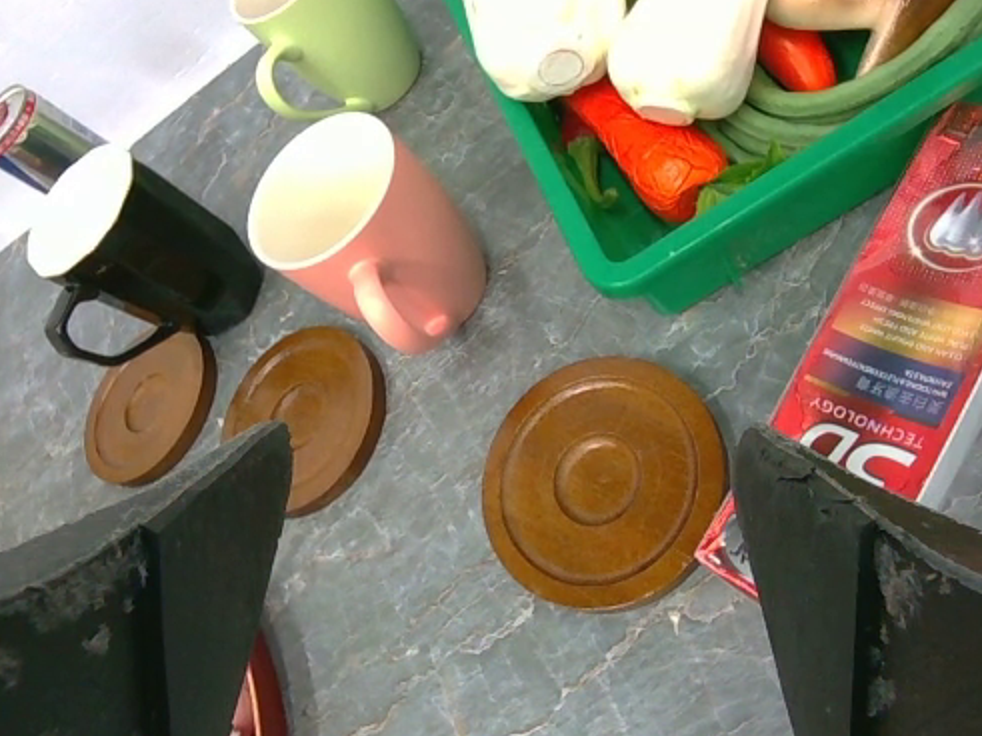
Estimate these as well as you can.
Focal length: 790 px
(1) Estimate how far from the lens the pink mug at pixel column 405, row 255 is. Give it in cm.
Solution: 35
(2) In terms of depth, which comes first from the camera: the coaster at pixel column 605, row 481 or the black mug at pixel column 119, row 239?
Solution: coaster
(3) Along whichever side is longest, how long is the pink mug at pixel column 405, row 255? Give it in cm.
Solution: 12
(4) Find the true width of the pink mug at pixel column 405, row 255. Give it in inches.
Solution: 3
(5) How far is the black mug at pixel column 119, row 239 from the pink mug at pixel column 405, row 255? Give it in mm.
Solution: 175
